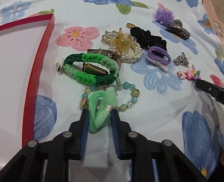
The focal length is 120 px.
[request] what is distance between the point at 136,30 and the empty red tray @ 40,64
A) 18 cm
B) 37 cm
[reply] A
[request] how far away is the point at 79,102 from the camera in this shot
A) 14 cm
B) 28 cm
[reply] A
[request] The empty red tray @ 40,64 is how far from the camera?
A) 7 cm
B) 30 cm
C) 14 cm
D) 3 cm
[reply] C
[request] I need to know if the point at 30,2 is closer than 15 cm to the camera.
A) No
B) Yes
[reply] A
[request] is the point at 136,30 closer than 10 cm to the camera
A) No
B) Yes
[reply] A
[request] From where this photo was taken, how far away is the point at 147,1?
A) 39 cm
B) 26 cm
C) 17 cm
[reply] A
